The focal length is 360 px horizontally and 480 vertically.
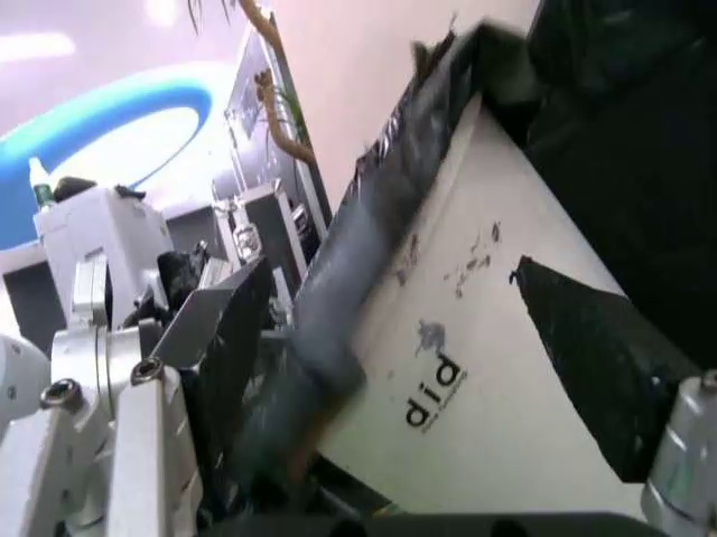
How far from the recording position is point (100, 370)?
0.272 m

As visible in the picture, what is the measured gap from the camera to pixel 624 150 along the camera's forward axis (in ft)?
1.066

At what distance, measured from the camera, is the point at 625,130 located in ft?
1.054

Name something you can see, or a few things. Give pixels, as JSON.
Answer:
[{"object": "off-white bin wall", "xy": [471, 368]}]

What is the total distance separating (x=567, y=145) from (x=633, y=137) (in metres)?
0.051

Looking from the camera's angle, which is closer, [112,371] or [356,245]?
[356,245]

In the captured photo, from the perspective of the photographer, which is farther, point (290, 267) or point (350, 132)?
point (290, 267)

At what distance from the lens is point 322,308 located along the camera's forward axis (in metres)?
0.158

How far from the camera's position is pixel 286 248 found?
1219 millimetres

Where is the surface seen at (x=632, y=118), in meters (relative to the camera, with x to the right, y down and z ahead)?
(0.242, -0.100, 0.316)

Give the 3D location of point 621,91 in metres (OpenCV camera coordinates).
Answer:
(0.233, -0.118, 0.317)

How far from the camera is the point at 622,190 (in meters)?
0.333

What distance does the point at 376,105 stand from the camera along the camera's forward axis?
62.1 cm

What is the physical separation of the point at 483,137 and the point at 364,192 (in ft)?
0.250

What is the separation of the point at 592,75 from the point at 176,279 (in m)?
1.101

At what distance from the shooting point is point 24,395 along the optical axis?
0.244m

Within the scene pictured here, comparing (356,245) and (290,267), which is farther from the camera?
(290,267)

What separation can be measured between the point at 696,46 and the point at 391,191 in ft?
0.957
